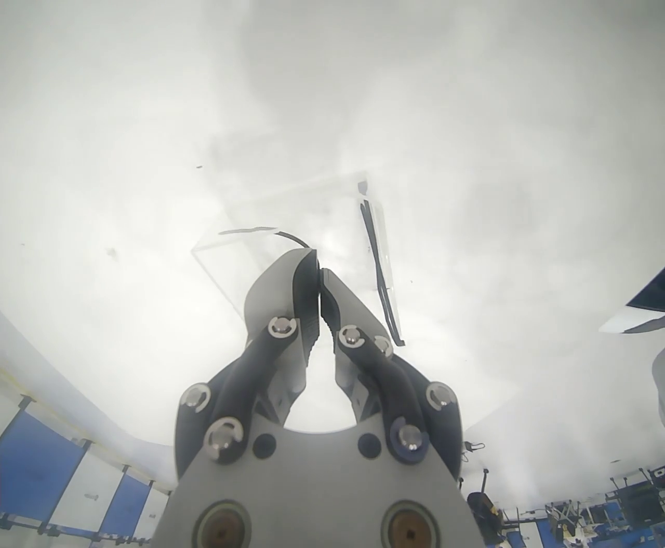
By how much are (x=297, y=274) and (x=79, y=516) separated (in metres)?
5.38

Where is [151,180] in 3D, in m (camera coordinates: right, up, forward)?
(-0.102, 0.056, 0.143)

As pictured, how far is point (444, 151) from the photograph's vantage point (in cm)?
12.4

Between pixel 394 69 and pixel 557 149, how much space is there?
0.306 ft

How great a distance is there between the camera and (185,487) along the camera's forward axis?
51 millimetres

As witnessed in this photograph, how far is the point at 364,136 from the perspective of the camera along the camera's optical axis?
0.401 feet

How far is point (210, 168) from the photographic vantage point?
137mm

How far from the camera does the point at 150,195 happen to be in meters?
0.15

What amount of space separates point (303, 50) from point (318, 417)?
398 mm

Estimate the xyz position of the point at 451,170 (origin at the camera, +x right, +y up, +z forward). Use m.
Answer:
(0.068, 0.055, 0.129)

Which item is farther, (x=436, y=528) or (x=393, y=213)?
(x=393, y=213)

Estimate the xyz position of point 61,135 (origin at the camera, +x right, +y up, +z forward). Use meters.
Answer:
(-0.148, 0.078, 0.127)

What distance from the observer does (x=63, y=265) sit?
192 millimetres

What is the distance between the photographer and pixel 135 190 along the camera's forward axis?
0.15 meters

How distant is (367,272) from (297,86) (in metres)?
0.12

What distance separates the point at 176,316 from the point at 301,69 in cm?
21.6

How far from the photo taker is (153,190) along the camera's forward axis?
0.15 metres

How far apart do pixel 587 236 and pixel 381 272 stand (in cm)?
13.2

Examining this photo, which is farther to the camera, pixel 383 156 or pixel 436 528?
pixel 383 156

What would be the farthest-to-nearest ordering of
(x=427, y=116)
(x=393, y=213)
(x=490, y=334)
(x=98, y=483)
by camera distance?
(x=98, y=483) → (x=490, y=334) → (x=393, y=213) → (x=427, y=116)

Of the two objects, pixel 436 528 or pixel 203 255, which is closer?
pixel 436 528

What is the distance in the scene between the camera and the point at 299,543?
0.142ft

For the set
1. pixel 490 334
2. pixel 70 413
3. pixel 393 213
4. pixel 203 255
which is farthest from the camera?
pixel 70 413
